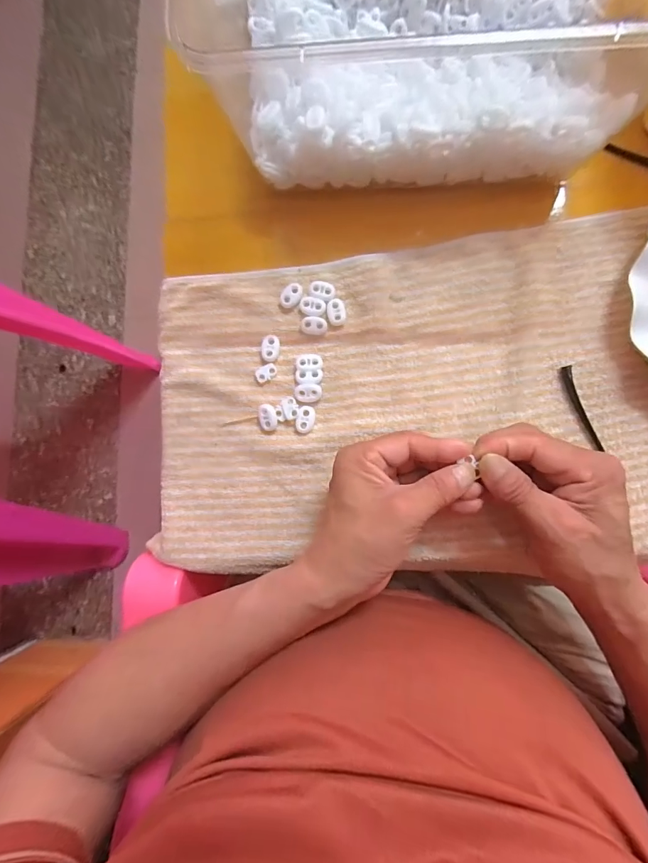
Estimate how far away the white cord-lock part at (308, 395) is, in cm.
33.0
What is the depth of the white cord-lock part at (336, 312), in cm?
33.3
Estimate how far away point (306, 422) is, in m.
0.33
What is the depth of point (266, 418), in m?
0.33
